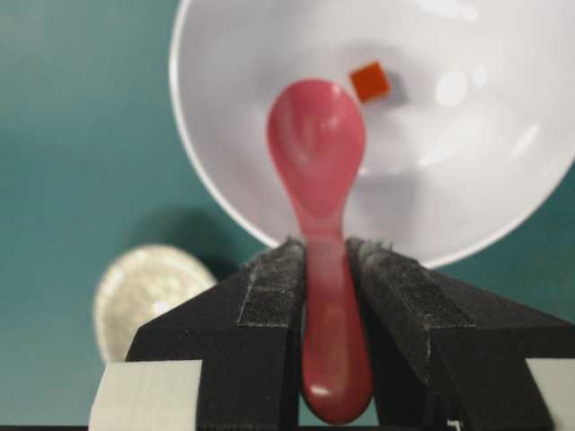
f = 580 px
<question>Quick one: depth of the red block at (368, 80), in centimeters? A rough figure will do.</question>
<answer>The camera is 26cm from the red block at (368, 80).</answer>
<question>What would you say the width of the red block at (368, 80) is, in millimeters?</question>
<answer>14mm or so.</answer>
